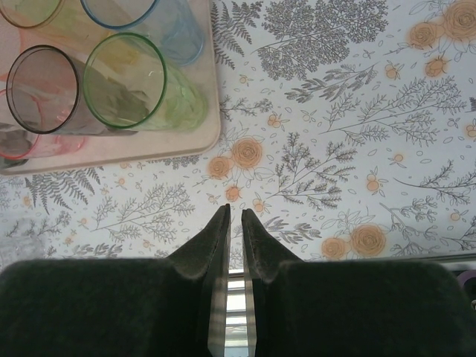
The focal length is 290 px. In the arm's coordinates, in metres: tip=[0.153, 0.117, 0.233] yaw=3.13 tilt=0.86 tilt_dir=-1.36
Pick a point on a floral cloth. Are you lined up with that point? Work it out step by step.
Floral cloth: at (346, 145)
Going straight down, the gripper lands at: (283, 187)
Gap right in the picture: about 0.074 m
Gap up in the picture: about 0.052 m
Picture right, in the arm's axes = (cos(yaw), sin(yaw)) = (cos(3.13), sin(3.13)) = (-1.000, 0.012)
Picture up, in the arm's axes = (-sin(yaw), cos(yaw)) = (-0.012, -1.000)
Move = gap right * picture right + gap up * picture up = 0.074 * (-1.000, 0.012) + 0.052 * (-0.012, -1.000) = (-0.075, -0.051) m
New position = tip + move = (0.153, 0.117) + (-0.075, -0.051) = (0.078, 0.066) m
Distance to move = sqrt((-0.075)^2 + (-0.051)^2) = 0.091 m
Lined up (within 0.02 m)? 0.091 >= 0.02, so no
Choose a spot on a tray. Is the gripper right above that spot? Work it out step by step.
Tray: at (147, 145)
Going straight down, the gripper lands at: (283, 187)
Gap right in the picture: about -0.186 m
Gap up in the picture: about 0.054 m
Picture right, in the arm's axes = (cos(yaw), sin(yaw)) = (cos(3.13), sin(3.13)) = (-1.000, 0.012)
Picture up, in the arm's axes = (-sin(yaw), cos(yaw)) = (-0.012, -1.000)
Move = gap right * picture right + gap up * picture up = -0.186 * (-1.000, 0.012) + 0.054 * (-0.012, -1.000) = (0.185, -0.056) m
New position = tip + move = (0.153, 0.117) + (0.185, -0.056) = (0.338, 0.061) m
Distance to move = sqrt(0.185^2 + (-0.056)^2) = 0.193 m
Lined up (within 0.02 m)? 0.193 >= 0.02, so no
